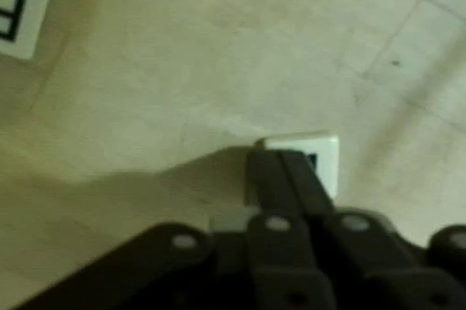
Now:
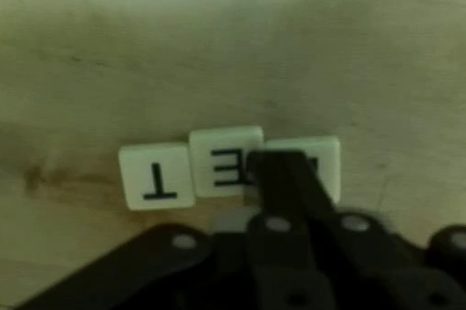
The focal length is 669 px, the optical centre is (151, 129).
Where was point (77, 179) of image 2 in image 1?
hidden
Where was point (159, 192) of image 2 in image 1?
out of view
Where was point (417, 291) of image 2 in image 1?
on the gripper
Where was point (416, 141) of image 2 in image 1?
out of view
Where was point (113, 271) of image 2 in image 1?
on the gripper
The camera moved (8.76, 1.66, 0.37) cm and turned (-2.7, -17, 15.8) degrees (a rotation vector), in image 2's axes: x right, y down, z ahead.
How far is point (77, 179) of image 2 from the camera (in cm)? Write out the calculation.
Same point in image 1: hidden, so can't triangulate
Estimated depth ≈ 18.3 cm
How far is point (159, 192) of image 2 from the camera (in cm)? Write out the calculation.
Same point in image 1: out of view, so can't triangulate
Estimated depth ≈ 17.9 cm
